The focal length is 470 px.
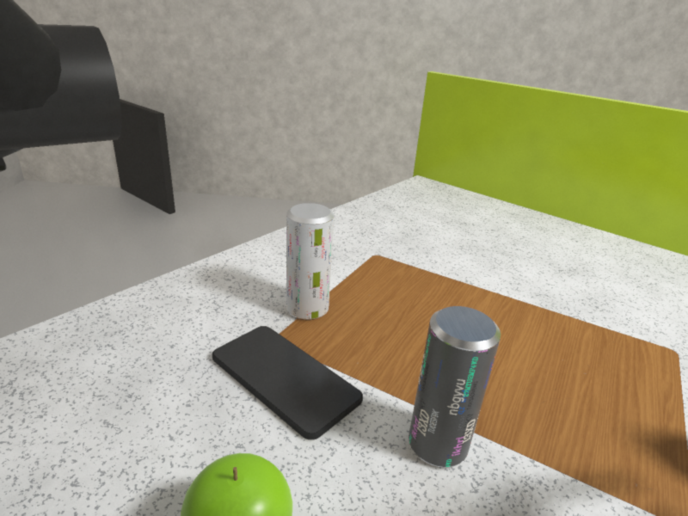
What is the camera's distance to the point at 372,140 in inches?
113.54

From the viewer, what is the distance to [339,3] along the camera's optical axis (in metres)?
2.537

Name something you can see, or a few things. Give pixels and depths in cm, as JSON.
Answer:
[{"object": "phone", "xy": [288, 381], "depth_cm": 46.4}, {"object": "can", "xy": [309, 260], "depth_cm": 52.3}]

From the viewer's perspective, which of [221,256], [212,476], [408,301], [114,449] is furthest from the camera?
[221,256]

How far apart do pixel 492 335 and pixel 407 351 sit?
0.196m

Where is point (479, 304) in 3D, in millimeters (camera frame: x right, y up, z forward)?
(181, -61, 624)

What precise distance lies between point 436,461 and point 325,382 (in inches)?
5.13

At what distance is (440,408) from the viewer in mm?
365

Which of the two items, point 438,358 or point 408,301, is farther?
point 408,301

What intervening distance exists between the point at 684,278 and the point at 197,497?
76.6cm

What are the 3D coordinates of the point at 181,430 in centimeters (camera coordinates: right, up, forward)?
(-14.3, -15.2, 41.4)

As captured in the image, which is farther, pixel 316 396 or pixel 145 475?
pixel 316 396

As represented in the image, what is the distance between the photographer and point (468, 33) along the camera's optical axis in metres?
2.582

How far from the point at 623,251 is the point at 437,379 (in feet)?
1.999

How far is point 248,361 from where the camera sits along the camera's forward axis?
485mm

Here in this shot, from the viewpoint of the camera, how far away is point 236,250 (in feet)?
2.337

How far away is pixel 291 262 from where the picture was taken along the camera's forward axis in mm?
534

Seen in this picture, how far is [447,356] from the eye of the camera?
342 mm
